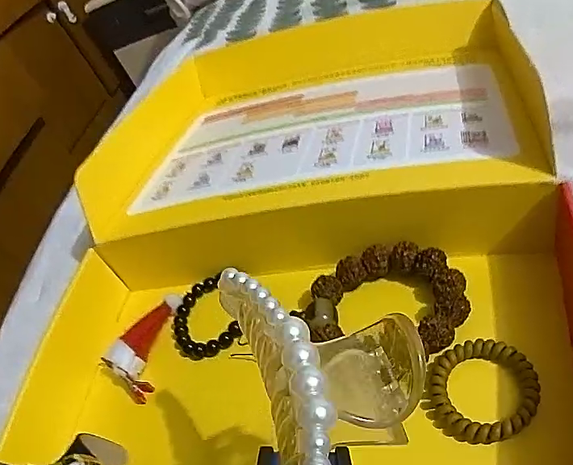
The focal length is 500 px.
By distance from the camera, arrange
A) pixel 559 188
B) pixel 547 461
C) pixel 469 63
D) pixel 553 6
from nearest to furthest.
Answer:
pixel 547 461 → pixel 559 188 → pixel 469 63 → pixel 553 6

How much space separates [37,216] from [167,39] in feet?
2.264

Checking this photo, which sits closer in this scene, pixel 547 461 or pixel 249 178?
pixel 547 461

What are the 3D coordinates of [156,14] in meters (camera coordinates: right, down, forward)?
(-0.395, -0.690, 1.408)

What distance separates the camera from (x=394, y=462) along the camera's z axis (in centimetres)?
21.4

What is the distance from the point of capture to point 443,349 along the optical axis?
25.1 cm

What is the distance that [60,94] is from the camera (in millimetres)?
1420

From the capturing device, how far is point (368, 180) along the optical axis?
298mm

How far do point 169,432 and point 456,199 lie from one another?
21.7 cm

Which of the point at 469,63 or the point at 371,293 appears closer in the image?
the point at 371,293

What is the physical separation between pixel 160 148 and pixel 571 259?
0.358 metres

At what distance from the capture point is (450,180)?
0.272m

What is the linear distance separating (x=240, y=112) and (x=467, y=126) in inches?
9.01

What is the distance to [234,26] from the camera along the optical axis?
2.322 ft

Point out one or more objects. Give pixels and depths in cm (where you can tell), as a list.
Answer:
- black bead bracelet (202,325)
- Santa-hat clip (137,346): 31.9 cm
- open yellow box (44,386): 29.7 cm
- brown bead bracelet (407,285)
- coil hair tie (484,390)

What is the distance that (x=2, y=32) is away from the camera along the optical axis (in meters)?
1.191

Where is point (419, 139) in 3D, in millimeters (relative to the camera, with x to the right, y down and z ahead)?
(86, -63, 319)

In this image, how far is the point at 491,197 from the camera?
0.263 meters
